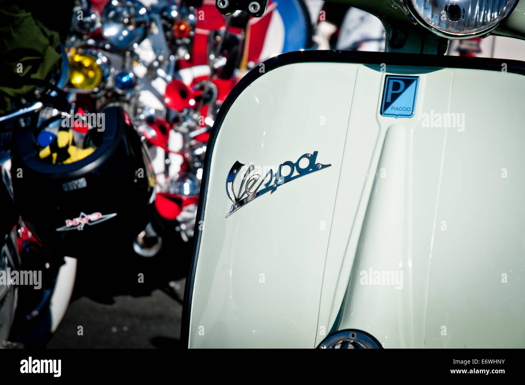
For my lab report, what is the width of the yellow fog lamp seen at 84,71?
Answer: Somewhere near 10.5 cm.
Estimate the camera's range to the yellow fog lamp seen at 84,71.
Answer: I'd estimate 150.1 cm.
